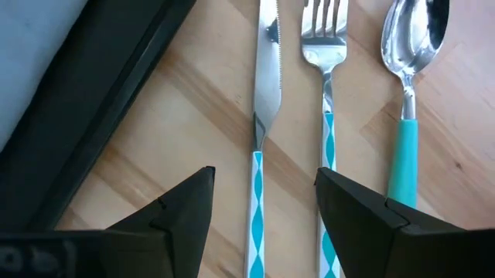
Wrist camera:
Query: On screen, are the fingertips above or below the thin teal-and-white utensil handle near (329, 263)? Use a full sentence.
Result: In the 2D image, the fingertips are above the thin teal-and-white utensil handle near (329, 263).
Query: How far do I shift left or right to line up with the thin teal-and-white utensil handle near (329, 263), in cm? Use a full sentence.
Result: Lining my fingers up with the thin teal-and-white utensil handle near (329, 263) takes a sideways move of 4.8 centimetres to the right.
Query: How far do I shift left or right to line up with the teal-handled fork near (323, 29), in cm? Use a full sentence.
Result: Lining my fingers up with the teal-handled fork near (323, 29) takes a sideways move of 3.7 centimetres to the right.
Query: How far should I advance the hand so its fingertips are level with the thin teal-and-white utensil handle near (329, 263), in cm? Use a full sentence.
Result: Depth-wise, along the approach, the thin teal-and-white utensil handle near (329, 263) lies in front of the fingers by 3.8 centimetres.
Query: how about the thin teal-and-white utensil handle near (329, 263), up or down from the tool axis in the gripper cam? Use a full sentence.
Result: Going by the hand-eye camera, the hand must shift toward the thin teal-and-white utensil handle near (329, 263) down.
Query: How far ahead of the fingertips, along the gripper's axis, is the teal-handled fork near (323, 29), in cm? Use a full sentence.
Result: The remaining forward travel before the fingers are even with the teal-handled fork near (323, 29) is 7.5 centimetres.
